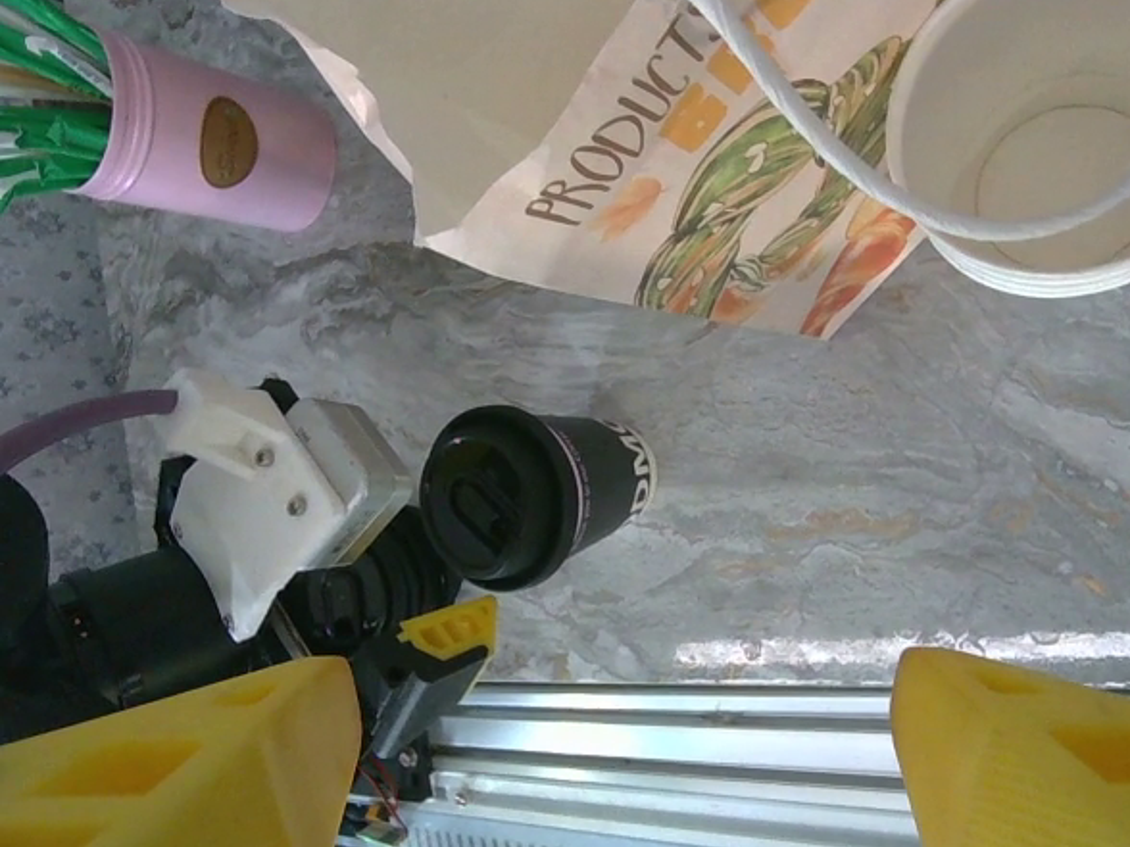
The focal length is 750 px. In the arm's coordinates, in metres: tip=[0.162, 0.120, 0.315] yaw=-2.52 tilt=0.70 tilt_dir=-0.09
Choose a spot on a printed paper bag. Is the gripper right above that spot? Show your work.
Printed paper bag: pixel (625, 175)
Spot straight below the gripper: (974, 470)
Offset right in the image ≈ -0.036 m
Offset up in the image ≈ 0.085 m
Image right, in the arm's axes = (cos(yaw), sin(yaw)) = (cos(-2.52), sin(-2.52)) = (-0.813, -0.582)
Image up, in the arm's axes = (-sin(yaw), cos(yaw)) = (0.582, -0.813)
Move = offset right × image right + offset up × image up = -0.036 × (-0.813, -0.582) + 0.085 × (0.582, -0.813) = (0.079, -0.048) m
New position = tip + move = (0.162, 0.120) + (0.079, -0.048) = (0.241, 0.072) m
Distance to move = √(0.079² + (-0.048)²) = 0.092 m
Lined up (within 0.02 m)? 0.092 ≥ 0.02, so no
